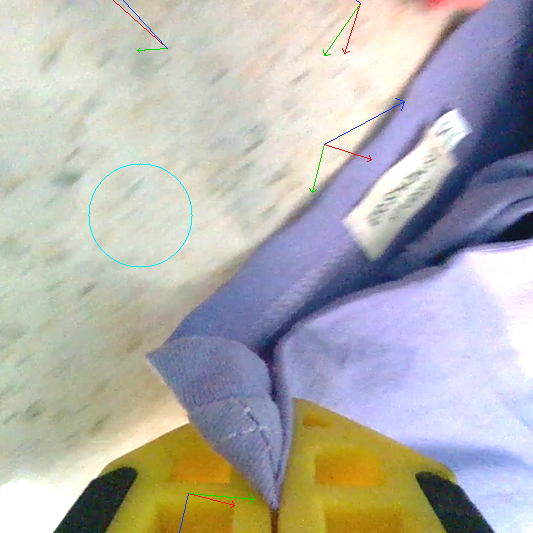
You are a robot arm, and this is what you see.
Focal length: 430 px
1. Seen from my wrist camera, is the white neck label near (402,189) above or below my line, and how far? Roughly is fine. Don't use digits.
Four centimetres up.
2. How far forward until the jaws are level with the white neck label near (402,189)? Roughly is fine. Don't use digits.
Five centimetres.
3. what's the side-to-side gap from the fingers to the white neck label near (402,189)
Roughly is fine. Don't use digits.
Three centimetres to the right.
